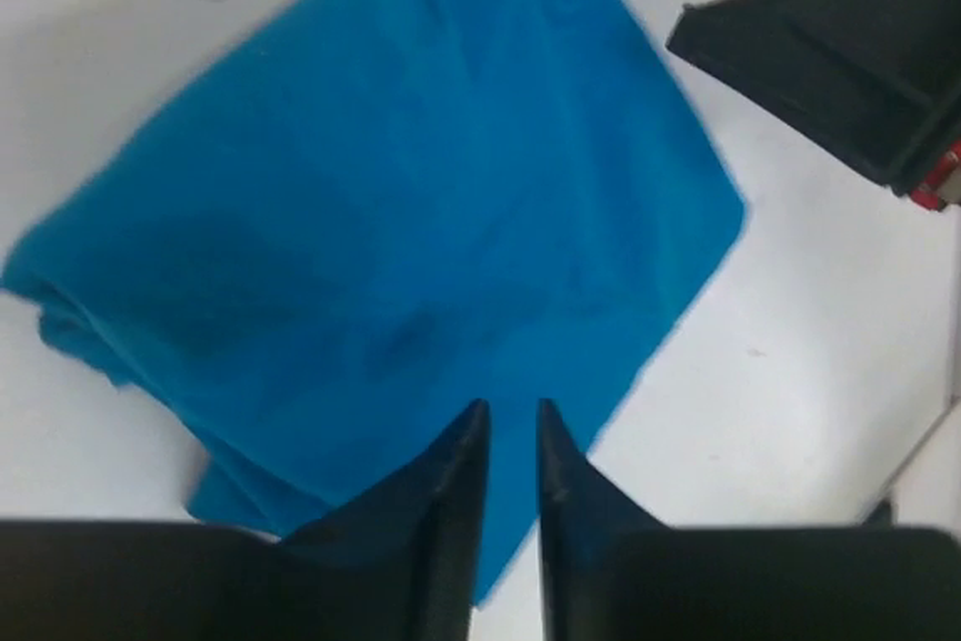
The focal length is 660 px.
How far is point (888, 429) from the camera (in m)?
0.611
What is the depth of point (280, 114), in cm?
17.0
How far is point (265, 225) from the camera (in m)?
0.174
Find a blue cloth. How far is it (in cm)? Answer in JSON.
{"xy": [444, 189], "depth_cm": 20.4}
